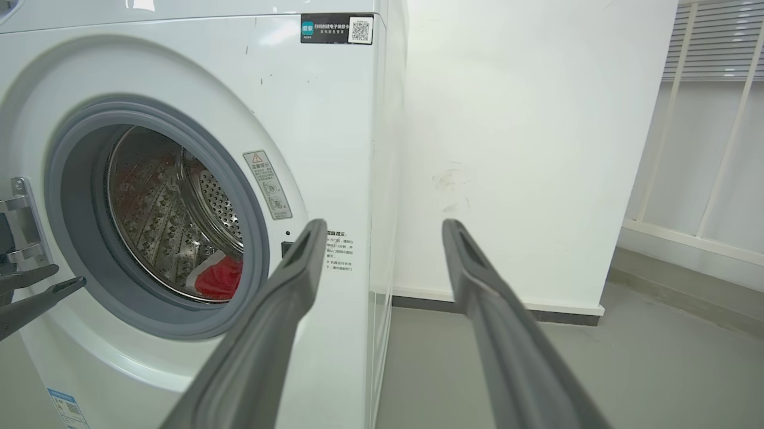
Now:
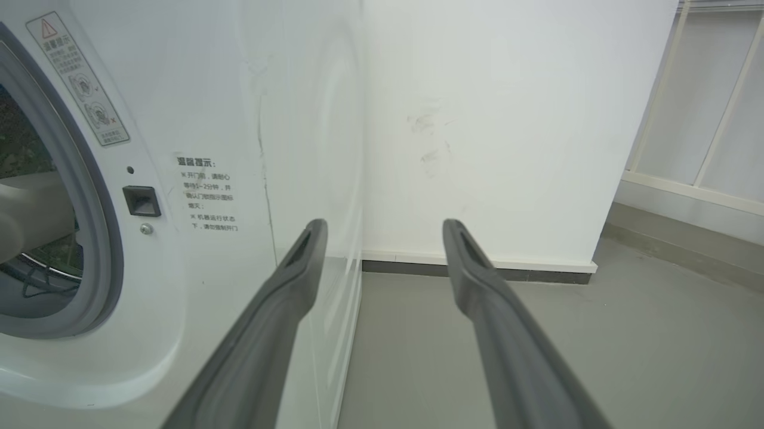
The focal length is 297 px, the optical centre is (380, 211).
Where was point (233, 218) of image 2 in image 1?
[350, 263]
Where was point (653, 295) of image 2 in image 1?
[658, 338]
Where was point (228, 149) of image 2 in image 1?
[355, 227]
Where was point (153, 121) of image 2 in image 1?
[317, 212]
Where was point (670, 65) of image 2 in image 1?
[666, 129]
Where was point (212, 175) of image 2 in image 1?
[344, 240]
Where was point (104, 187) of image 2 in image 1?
[266, 242]
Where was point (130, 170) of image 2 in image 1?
[287, 233]
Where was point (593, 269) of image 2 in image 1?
[601, 312]
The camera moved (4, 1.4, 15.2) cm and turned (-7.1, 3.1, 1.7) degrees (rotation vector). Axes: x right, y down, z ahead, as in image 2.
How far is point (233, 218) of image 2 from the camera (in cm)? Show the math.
In image 1: (350, 263)
Lens distortion: small
Corrected for the turn = (350, 263) rotated by (7.1, -3.1, -1.7) degrees = (335, 227)
Parallax in x = 335 - 233 = 102 px
Pixels from centre = 335 - 380 = -45 px
Depth = (focal length * move right - pixels from centre * move ahead) / parallax = (297 * 4 - (-45) * 15.2) / 102 = (1188 - (-684)) / 102 = 1872 / 102 = 18.4 cm
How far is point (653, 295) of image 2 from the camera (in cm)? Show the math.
In image 1: (658, 338)
Lens distortion: too large to triangulate
Depth by eye ≈ 86.3 cm
